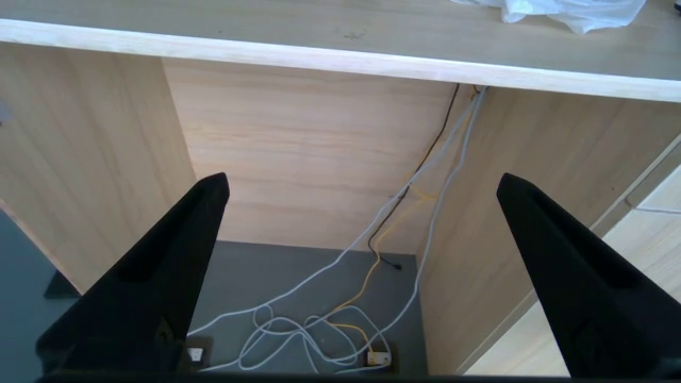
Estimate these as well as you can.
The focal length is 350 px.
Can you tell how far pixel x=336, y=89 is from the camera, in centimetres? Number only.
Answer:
81.5
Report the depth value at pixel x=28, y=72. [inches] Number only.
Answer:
18.1
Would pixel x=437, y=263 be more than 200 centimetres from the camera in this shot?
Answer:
No
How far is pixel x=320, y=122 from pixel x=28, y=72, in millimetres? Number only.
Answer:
554
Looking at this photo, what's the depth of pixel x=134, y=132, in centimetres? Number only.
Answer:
70.0
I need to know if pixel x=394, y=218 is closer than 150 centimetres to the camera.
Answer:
Yes
